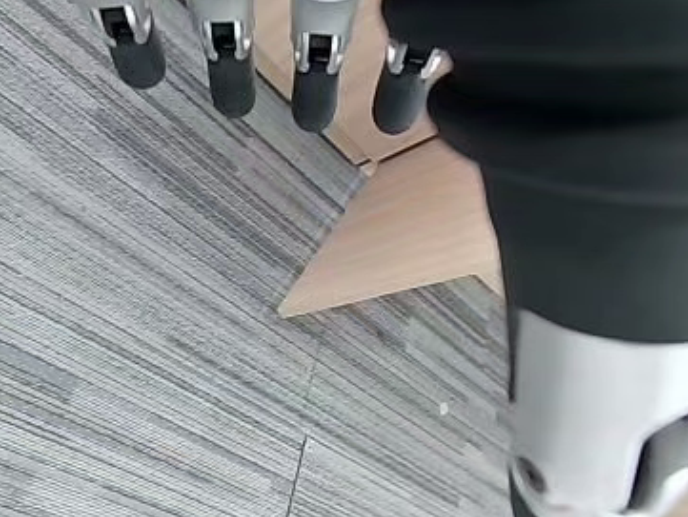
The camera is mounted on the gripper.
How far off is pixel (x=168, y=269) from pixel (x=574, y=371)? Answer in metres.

0.721

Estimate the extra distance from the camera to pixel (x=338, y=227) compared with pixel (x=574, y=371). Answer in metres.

0.863

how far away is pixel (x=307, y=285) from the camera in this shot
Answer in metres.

0.842

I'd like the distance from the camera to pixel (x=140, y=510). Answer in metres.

0.656

